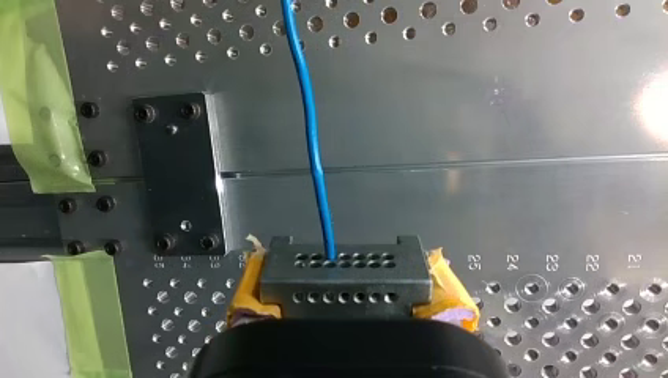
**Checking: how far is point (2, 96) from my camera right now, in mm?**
Approximately 308 mm.

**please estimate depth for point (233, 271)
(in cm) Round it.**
30 cm.

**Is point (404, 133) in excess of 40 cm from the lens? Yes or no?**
No

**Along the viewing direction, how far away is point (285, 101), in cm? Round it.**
Roughly 27 cm from the viewpoint.

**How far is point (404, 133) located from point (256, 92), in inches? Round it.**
I get 3 in.

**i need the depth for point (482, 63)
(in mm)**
Around 244 mm.

